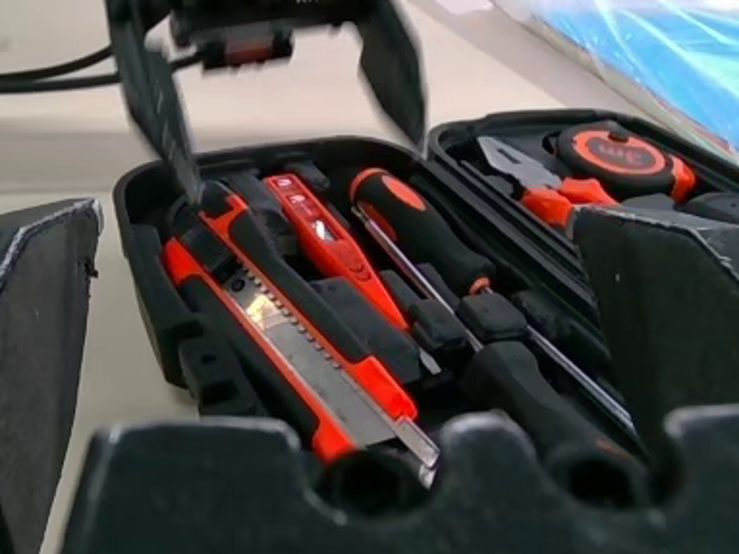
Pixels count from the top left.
Query: i need the depth for point (440, 6)
Use millimeters. Roughly is fine. Leave out the unit.
Result: 676
Query: which one is more distant point (151, 49) or point (693, 385)
Result: point (151, 49)
Query: Is point (529, 27) less than 300mm from the camera?
Result: No
Query: How far off is point (664, 45) from whoever took this picture (millimeters)? Roughly is fine. Leave out the unit.
Result: 558
Query: Point (460, 404) is how far from the camera (millimeters)? Roughly is fine. Leave out the unit.
Result: 246
Query: Find the depth of point (685, 0). Use millimeters. Roughly is fine. Leave out the unit.
Result: 705
Query: Tell me the distance between point (664, 45) and point (440, 6). Use millimeters. Roughly is fine. Leave out the unit.
Result: 203
Query: need distance point (693, 385) to point (460, 404)
Use millimeters. Roughly is fine. Leave out the unit.
Result: 169
